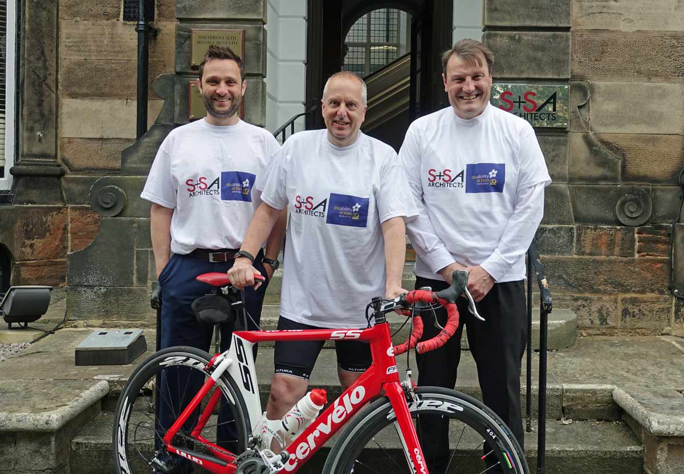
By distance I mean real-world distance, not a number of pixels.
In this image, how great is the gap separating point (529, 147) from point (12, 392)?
306cm

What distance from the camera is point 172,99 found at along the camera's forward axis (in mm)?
6188

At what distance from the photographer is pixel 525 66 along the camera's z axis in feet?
19.6

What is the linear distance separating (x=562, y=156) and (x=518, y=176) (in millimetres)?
3117

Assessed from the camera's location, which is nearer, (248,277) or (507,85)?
(248,277)

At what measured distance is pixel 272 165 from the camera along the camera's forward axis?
3107 millimetres

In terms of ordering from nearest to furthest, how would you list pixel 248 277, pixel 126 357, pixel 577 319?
pixel 248 277 < pixel 126 357 < pixel 577 319

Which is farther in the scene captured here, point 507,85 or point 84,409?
point 507,85

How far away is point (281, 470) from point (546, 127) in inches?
162

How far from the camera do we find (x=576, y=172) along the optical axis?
614cm

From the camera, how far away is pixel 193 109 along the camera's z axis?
6.07 meters

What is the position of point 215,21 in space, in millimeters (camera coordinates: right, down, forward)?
(-1048, -1783, 6051)

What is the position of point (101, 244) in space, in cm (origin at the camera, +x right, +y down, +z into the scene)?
(-197, 6, 600)

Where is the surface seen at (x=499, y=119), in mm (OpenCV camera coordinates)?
(667, -498, 3111)

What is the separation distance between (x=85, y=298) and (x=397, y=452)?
3.48 metres

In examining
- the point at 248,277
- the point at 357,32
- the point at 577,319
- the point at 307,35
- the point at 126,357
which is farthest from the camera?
the point at 357,32

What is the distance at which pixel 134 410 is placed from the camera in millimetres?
3225

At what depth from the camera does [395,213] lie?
293 centimetres

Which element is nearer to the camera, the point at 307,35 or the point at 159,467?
the point at 159,467

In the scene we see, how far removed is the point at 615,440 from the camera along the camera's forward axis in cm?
383

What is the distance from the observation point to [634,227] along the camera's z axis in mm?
5969

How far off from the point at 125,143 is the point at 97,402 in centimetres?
400

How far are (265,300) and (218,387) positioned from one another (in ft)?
8.97
